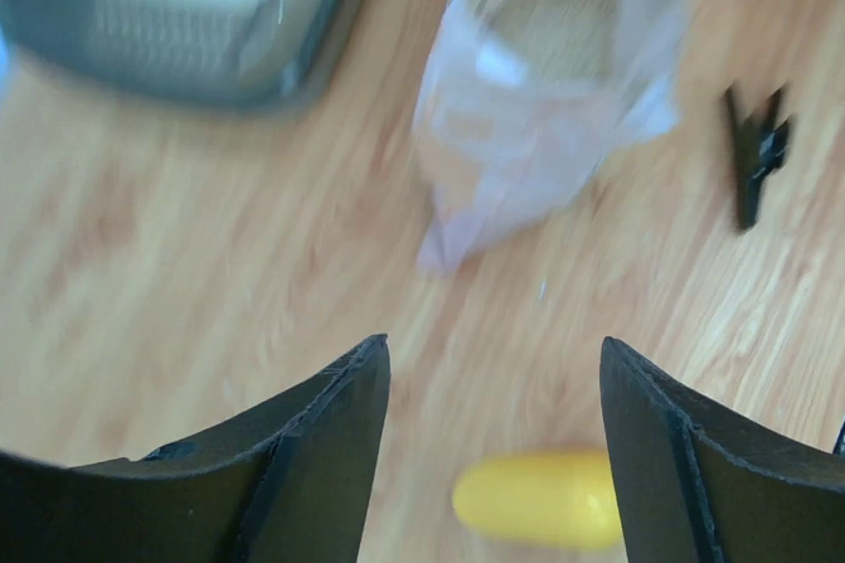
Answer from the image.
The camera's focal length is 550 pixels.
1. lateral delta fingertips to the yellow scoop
Right by 0.9 inches.
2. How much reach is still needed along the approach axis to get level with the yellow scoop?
1.0 inches.
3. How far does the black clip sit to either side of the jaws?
Right by 6.5 inches.
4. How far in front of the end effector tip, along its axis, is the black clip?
7.9 inches.
